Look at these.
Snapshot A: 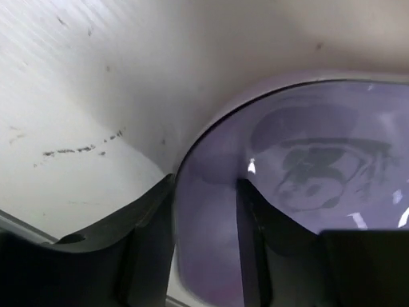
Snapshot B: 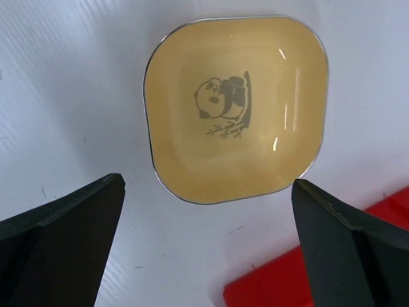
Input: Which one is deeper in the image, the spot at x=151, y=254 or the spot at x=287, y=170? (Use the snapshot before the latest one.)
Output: That would be the spot at x=287, y=170.
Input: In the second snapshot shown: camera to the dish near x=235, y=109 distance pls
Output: The depth is 27.0 cm.
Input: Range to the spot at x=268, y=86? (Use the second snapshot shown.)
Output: 26.4 cm, roughly.
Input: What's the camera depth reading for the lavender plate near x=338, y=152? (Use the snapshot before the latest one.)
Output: 13.5 cm or so.
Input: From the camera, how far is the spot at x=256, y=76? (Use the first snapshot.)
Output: Approximately 11.7 cm.
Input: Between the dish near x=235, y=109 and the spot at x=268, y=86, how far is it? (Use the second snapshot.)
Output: Somewhere around 3.4 cm.
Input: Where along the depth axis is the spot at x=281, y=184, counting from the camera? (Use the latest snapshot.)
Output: Looks like 27.2 cm.
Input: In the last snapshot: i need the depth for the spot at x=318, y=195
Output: Around 11.4 cm.
